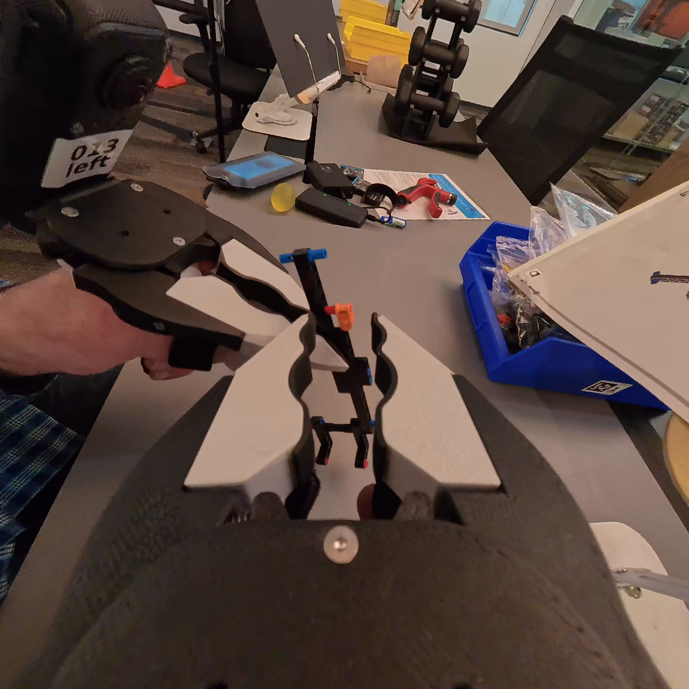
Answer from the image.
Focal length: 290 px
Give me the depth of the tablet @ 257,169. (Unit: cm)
56
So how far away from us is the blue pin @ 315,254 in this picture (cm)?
14
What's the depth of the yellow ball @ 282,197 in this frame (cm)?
52
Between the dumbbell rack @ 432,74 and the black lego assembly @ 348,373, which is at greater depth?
dumbbell rack
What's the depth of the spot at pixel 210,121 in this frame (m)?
2.31
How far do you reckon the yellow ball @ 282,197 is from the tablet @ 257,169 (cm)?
10
